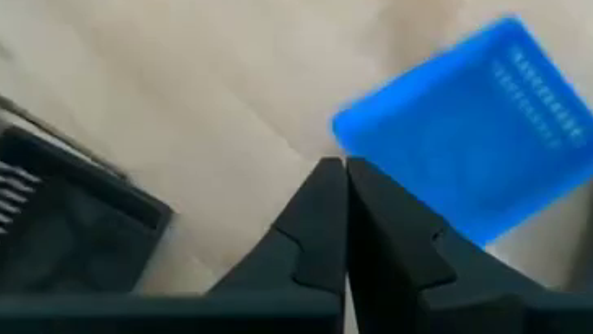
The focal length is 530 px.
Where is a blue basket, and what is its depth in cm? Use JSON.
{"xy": [479, 129], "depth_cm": 39.3}
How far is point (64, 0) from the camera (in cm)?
42.3
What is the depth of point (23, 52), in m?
0.407
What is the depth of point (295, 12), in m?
0.425
